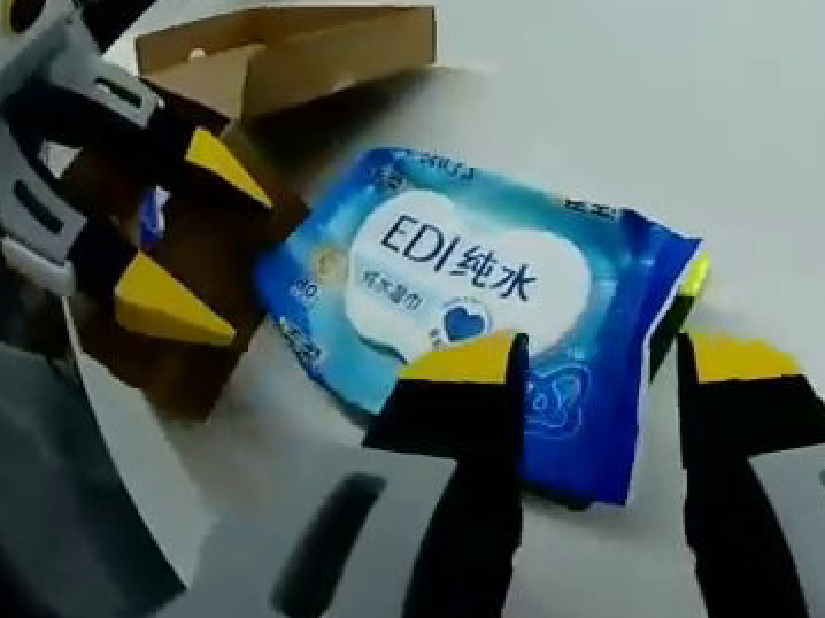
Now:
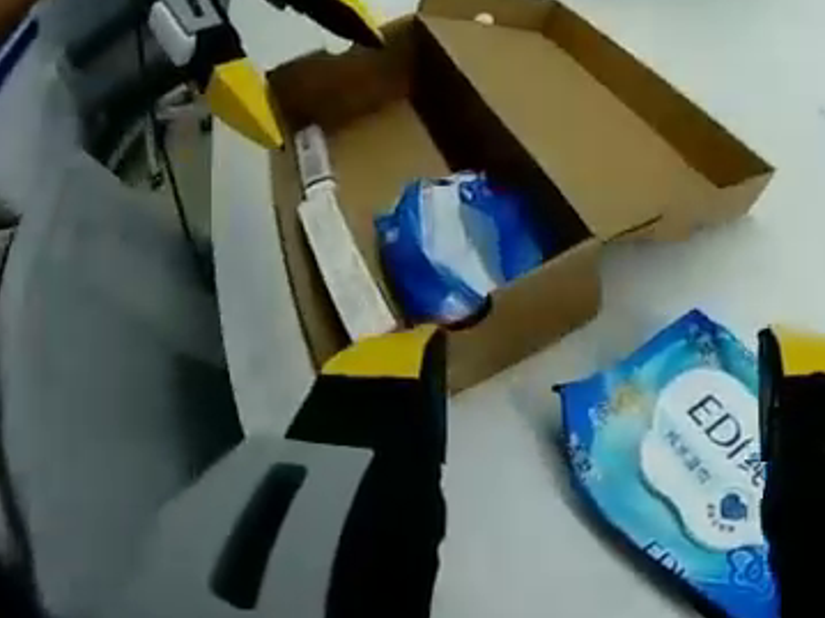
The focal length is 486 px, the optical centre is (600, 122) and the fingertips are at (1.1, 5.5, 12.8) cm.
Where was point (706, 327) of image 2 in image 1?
[384, 159]
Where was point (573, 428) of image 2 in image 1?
[280, 312]
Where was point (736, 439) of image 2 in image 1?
[440, 247]
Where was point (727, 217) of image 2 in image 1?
[413, 75]
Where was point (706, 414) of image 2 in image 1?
[401, 236]
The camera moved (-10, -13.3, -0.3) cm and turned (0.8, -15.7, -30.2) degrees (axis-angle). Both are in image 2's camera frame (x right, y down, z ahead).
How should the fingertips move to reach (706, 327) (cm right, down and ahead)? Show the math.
Same point in image 1: (384, 159)
Lens distortion: too large to triangulate
Depth ~ 24.8 cm
Right of the camera ~ 5.9 cm
Down from the camera ~ 11.4 cm
Offset = (right, down, depth) - fingertips = (5.9, 11.4, 24.8) - (1.1, 5.5, 12.8) = (4.8, 5.9, 12.0) cm
Between the fingers? no
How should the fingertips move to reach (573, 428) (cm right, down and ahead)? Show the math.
Same point in image 1: (280, 312)
Lens distortion: too large to triangulate
Depth ~ 20.2 cm
Right of the camera ~ -1.3 cm
Down from the camera ~ 14.9 cm
Offset = (right, down, depth) - fingertips = (-1.3, 14.9, 20.2) - (1.1, 5.5, 12.8) = (-2.4, 9.4, 7.4) cm
Between the fingers? no
